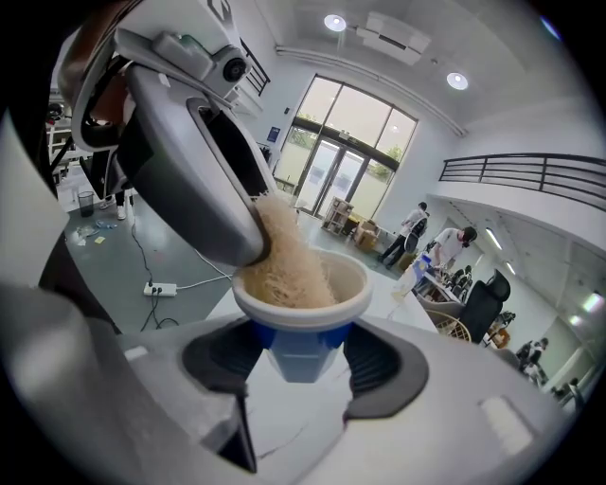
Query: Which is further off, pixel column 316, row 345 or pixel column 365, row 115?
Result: pixel column 365, row 115
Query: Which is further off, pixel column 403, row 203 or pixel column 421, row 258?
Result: pixel column 403, row 203
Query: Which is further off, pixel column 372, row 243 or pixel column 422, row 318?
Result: pixel column 372, row 243
